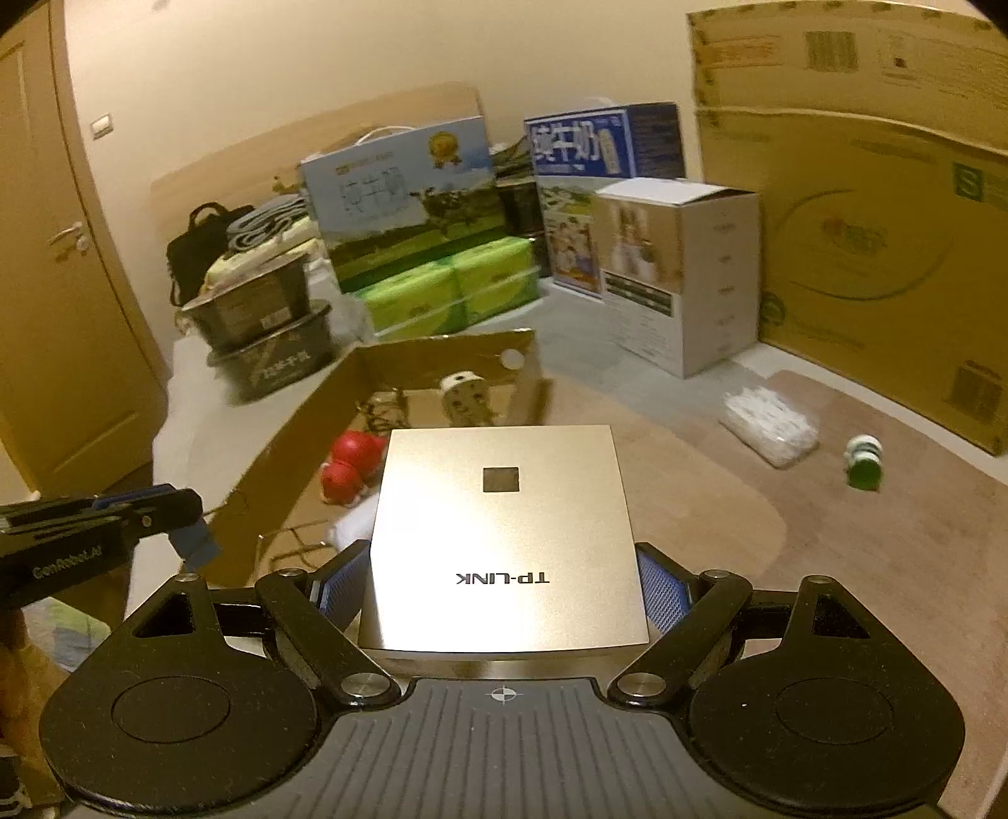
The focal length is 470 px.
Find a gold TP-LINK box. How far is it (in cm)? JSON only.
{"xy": [501, 523], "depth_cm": 13.4}
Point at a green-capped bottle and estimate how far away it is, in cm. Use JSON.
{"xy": [865, 463], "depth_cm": 28.4}
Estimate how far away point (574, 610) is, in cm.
11.5
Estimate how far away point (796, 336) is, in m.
0.442
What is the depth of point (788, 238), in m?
0.390
